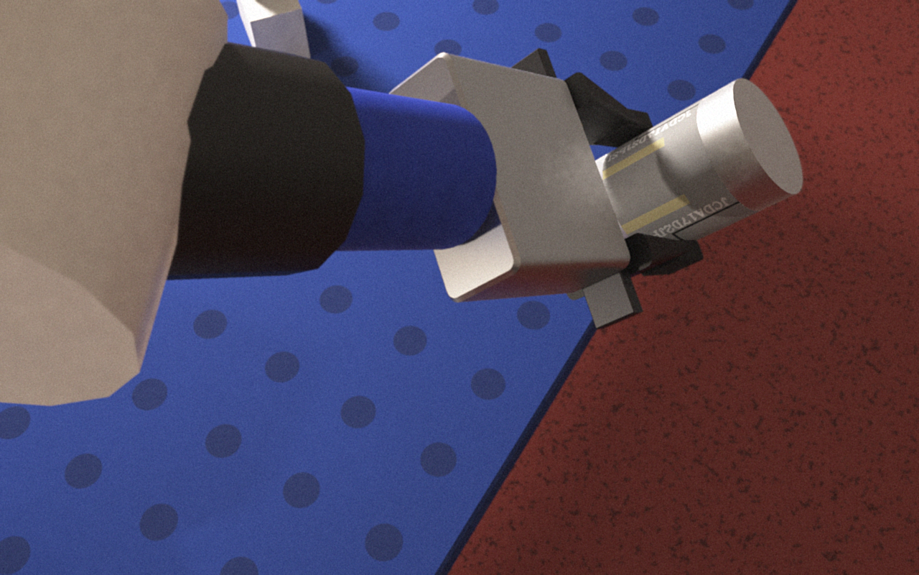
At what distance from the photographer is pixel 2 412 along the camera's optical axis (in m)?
0.516

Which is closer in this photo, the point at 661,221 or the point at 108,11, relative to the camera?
the point at 108,11

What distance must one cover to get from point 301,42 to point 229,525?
0.336 m

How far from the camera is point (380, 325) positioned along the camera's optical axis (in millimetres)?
547

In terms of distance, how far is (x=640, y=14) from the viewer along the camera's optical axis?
68.5 cm

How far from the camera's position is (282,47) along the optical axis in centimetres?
64.2

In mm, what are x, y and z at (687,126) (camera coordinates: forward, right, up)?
(342, 84, 59)

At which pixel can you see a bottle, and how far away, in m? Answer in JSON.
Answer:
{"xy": [703, 167], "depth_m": 0.336}

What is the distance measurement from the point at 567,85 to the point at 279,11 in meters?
0.348

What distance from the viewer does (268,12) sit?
0.618 m

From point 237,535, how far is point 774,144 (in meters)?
0.326

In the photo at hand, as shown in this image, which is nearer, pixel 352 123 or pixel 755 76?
pixel 352 123

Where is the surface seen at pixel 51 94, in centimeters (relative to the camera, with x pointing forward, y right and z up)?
(14.9, -6.6, 3.1)

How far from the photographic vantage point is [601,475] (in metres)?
1.382

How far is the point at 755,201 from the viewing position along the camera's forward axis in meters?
0.339

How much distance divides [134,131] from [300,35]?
0.504 meters

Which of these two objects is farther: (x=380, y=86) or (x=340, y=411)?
(x=380, y=86)

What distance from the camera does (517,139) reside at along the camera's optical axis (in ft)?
0.931
